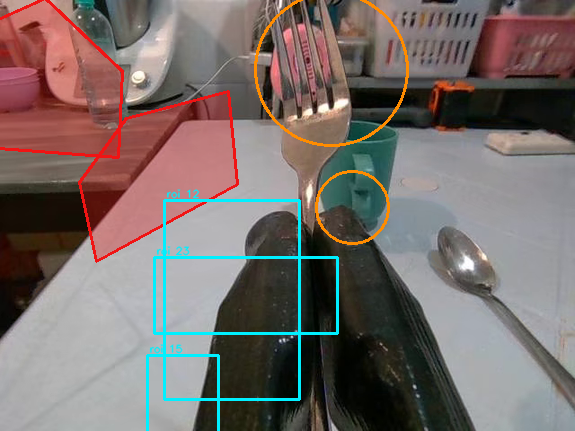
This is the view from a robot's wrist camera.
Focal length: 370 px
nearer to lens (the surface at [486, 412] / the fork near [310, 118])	The fork near [310, 118]
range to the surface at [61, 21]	0.817 m
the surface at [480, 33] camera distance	0.720 m
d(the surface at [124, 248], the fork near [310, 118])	0.264 m
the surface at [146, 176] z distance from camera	0.480 m
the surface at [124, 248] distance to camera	0.329 m
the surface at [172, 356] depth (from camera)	0.221 m
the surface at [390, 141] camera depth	0.311 m
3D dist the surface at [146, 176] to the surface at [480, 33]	0.687 m
